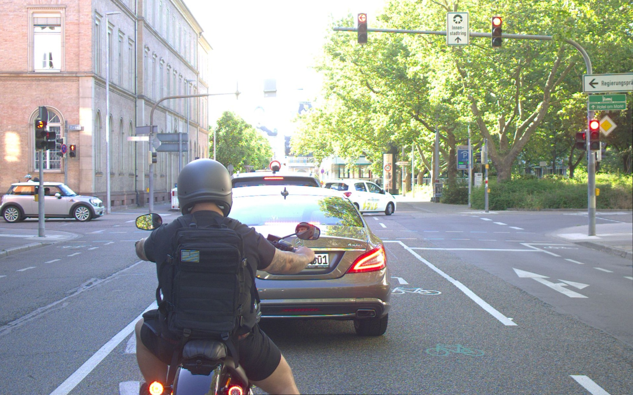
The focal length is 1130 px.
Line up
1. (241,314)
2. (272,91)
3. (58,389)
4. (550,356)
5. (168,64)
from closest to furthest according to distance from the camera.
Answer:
(241,314), (58,389), (550,356), (272,91), (168,64)

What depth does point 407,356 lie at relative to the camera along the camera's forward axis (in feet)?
32.0

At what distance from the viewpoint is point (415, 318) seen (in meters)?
12.3

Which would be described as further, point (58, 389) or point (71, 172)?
point (71, 172)

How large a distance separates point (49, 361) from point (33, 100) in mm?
40381

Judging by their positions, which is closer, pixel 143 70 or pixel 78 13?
pixel 78 13

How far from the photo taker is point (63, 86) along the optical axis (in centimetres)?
4835

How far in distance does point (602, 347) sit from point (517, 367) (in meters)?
1.62

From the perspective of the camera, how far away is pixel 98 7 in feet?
158

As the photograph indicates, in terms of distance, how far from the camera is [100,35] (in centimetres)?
4824

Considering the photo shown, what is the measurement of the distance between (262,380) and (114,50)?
47553 millimetres

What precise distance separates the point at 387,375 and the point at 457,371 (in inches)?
22.3

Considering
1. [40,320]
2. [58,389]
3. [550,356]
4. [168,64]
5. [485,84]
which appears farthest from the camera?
[168,64]

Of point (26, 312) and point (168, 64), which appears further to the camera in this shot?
point (168, 64)

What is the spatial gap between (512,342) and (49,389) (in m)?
4.41

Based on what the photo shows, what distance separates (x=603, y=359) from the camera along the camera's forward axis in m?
9.67

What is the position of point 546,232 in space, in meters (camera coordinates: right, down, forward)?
(6.73, 1.14, 32.83)

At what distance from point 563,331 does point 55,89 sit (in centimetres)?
3978

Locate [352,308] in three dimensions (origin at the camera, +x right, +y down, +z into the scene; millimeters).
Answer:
(329, 978, 9636)

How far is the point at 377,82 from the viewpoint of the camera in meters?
76.3

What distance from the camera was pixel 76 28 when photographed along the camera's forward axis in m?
48.3

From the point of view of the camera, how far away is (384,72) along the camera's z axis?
75.5 m

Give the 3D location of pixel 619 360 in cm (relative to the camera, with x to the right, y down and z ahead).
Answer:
(261, 142, 963)
